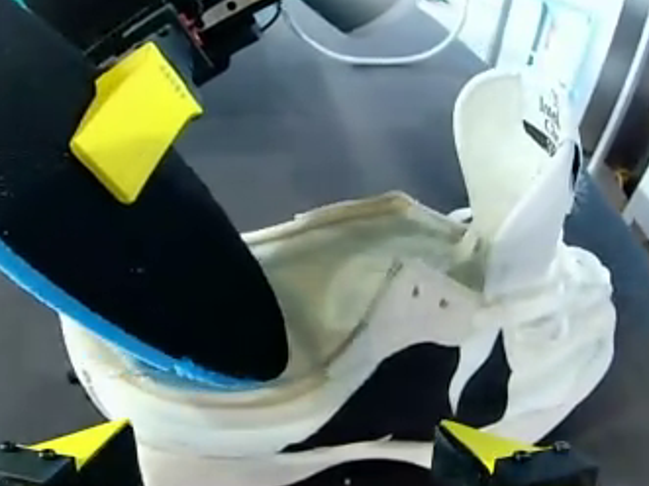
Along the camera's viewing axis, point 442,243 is 6.0 in out.
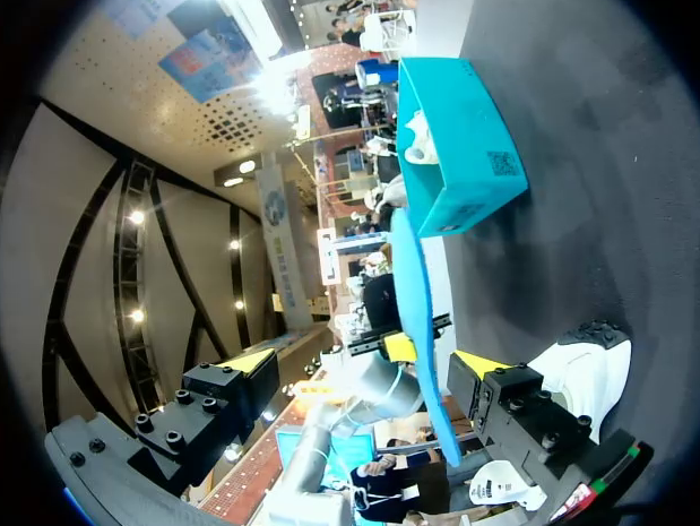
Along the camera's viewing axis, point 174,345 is 146.7 in out.
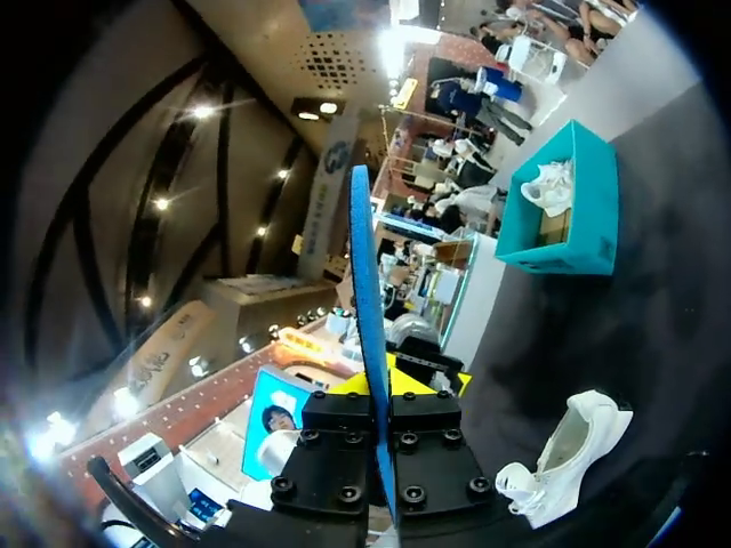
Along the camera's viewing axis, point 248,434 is 52.3 in out.
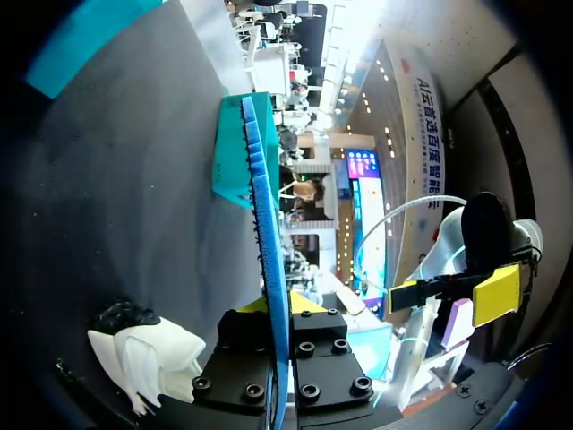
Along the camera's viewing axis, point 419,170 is 178.1 in out.
